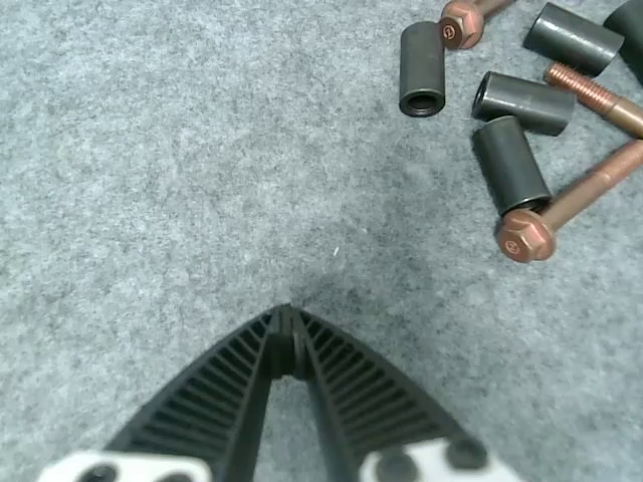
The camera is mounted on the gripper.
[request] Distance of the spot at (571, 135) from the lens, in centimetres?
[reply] 18.1 centimetres
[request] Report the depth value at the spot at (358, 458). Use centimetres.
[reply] 7.7 centimetres
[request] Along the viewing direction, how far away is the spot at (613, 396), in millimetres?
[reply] 158 millimetres
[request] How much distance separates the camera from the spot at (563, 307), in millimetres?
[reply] 163 millimetres
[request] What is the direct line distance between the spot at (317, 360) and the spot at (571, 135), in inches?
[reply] 5.7 inches
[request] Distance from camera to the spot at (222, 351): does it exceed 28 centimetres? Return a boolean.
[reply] false
